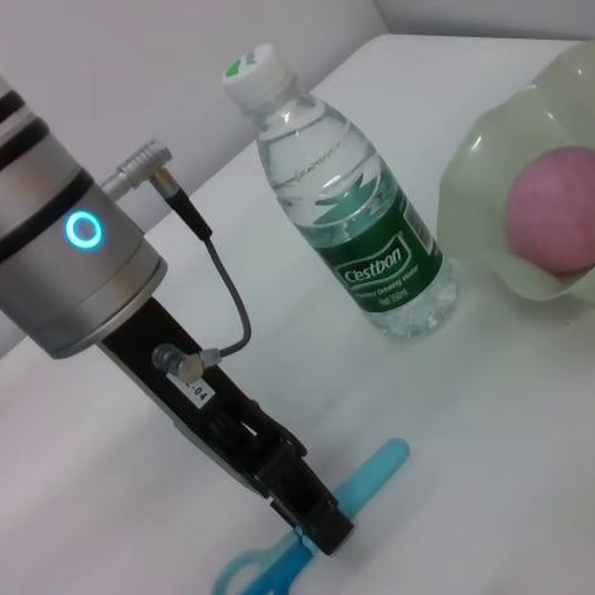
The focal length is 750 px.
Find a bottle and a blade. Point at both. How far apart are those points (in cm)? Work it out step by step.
Bottle: at (356, 210), depth ≈ 38.1 cm
Blade: at (371, 469), depth ≈ 37.8 cm
Difference across the image ≈ 13.1 cm
Depth difference = 38.1 - 37.8 = 0.3 cm
Total distance = √(difference across the image² + depth difference²) = √(13.1² + 0.3²) = 13.1 cm
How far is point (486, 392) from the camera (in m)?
0.382
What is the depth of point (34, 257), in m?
0.256
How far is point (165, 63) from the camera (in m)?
0.762
